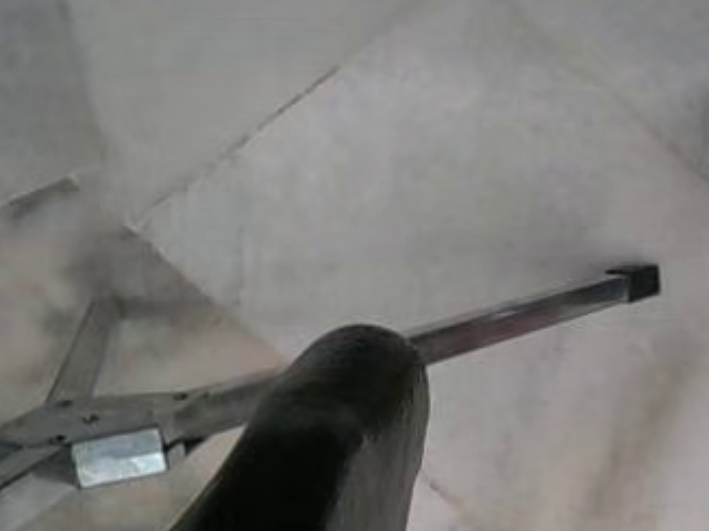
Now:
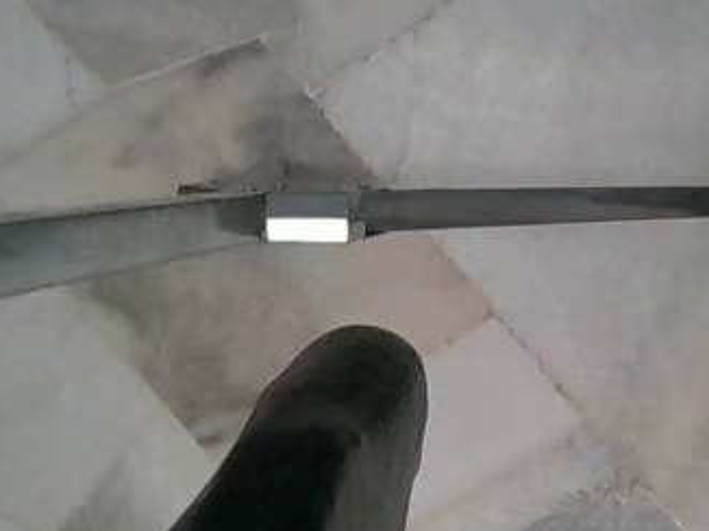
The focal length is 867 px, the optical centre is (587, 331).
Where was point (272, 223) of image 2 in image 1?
[88, 462]
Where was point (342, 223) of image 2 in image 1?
[157, 455]
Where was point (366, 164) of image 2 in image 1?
[204, 292]
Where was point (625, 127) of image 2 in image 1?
[458, 231]
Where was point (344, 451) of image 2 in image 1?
on the gripper
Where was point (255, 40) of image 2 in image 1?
[65, 179]
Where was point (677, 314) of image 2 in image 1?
[536, 402]
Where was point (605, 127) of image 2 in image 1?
[438, 233]
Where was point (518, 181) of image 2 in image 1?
[361, 294]
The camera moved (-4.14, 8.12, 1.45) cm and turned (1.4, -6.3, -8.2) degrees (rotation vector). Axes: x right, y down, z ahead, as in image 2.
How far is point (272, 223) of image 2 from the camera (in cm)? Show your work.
In image 1: (88, 462)
Lens distortion: small
Without the rotation = (88, 462) rotated by (-1.4, 6.3, 8.2) degrees = (192, 414)
Shift in y = 414 - 223 = 191 px
Pixels from centre = 414 - 331 = 83 px
Depth = (focal length * move down - pixels from centre * move ahead) / shift = (867 * 8.12 - 83 * 1.45) / 191 = (7040.04 - 120.35) / 191 = 6919.69 / 191 = 36.2 cm
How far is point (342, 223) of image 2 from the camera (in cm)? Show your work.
In image 1: (157, 455)
Lens distortion: small
Without the rotation = (157, 455) rotated by (-1.4, 6.3, 8.2) degrees = (255, 417)
Shift in y = 417 - 223 = 194 px
Pixels from centre = 417 - 331 = 86 px
Depth = (focal length * move down - pixels from centre * move ahead) / shift = (867 * 8.12 - 86 * 1.45) / 194 = (7040.04 - 124.7) / 194 = 6915.34 / 194 = 35.6 cm
